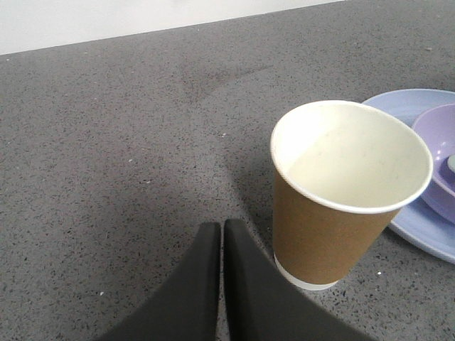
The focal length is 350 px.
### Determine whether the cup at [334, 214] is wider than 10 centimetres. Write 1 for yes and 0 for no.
0

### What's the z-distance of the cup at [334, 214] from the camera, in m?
0.181 metres

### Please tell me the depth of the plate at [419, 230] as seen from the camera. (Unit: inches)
11.8 inches

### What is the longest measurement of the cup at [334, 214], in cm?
11.8 centimetres

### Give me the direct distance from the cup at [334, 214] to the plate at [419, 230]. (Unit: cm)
16.6 centimetres

